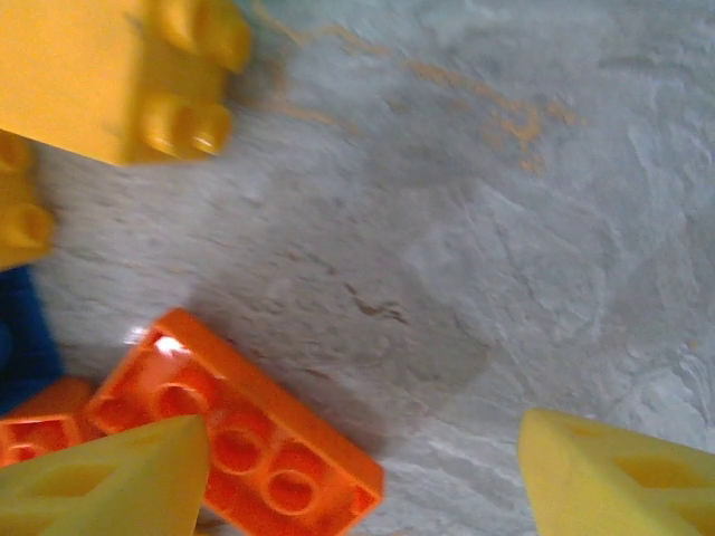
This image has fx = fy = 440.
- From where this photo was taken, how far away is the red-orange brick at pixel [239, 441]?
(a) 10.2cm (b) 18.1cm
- a
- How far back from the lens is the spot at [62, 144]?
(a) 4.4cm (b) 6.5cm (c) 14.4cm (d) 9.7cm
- b
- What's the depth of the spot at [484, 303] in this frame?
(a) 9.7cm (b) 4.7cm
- a
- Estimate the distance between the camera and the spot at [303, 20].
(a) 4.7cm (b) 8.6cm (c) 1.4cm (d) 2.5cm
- b
